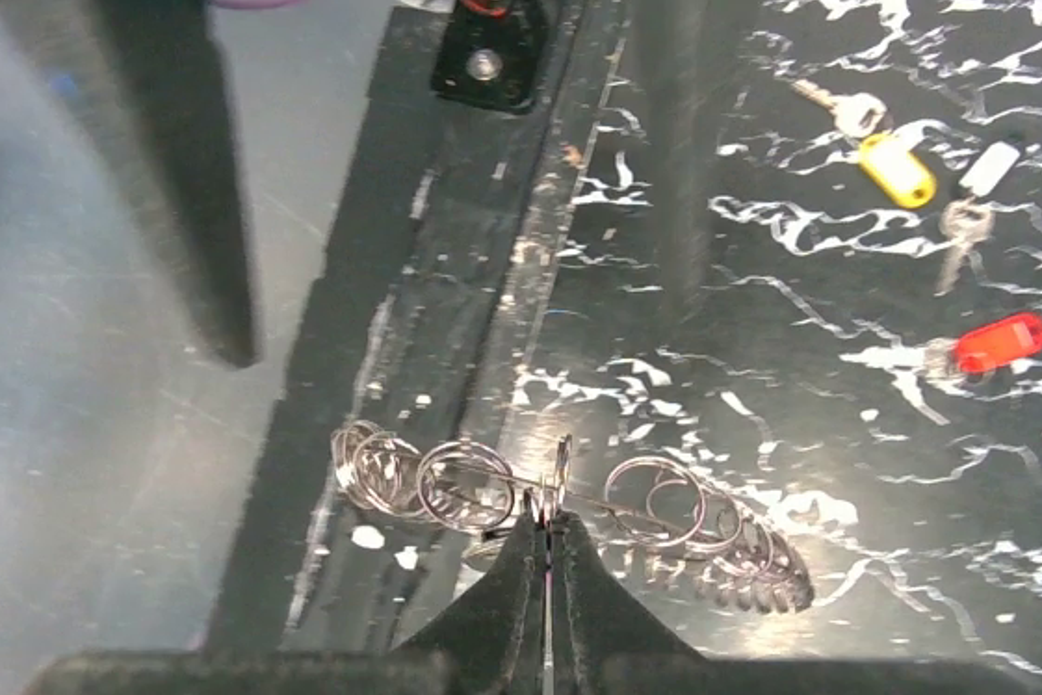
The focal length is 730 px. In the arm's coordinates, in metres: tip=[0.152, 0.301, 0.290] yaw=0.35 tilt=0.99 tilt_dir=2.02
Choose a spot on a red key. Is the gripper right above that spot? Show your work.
Red key: pixel (1013, 339)
Where the gripper would land: (628, 527)
Gap right in the picture ≈ 0.209 m
Gap up in the picture ≈ 0.099 m
Picture right, in the arm's axes = (cos(yaw), sin(yaw)) = (cos(0.35), sin(0.35)) = (0.939, 0.343)
Picture up, in the arm's axes = (-sin(yaw), cos(yaw)) = (-0.343, 0.939)
Move = gap right · picture right + gap up · picture up = 0.209 · (0.939, 0.343) + 0.099 · (-0.343, 0.939) = (0.162, 0.165) m
New position = tip + move = (0.152, 0.301) + (0.162, 0.165) = (0.314, 0.466) m
Distance to move = √(0.162² + 0.165²) = 0.231 m
Lined up (within 0.02 m)? 0.231 ≥ 0.02, so no
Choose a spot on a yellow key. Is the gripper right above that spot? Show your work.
Yellow key: pixel (885, 158)
Where the gripper would land: (628, 527)
Gap right in the picture ≈ 0.148 m
Gap up in the picture ≈ 0.206 m
Picture right, in the arm's axes = (cos(yaw), sin(yaw)) = (cos(0.35), sin(0.35)) = (0.939, 0.343)
Picture up, in the arm's axes = (-sin(yaw), cos(yaw)) = (-0.343, 0.939)
Move = gap right · picture right + gap up · picture up = 0.148 · (0.939, 0.343) + 0.206 · (-0.343, 0.939) = (0.068, 0.244) m
New position = tip + move = (0.152, 0.301) + (0.068, 0.244) = (0.220, 0.545) m
Distance to move = √(0.068² + 0.244²) = 0.253 m
Lined up (within 0.02 m)? 0.253 ≥ 0.02, so no
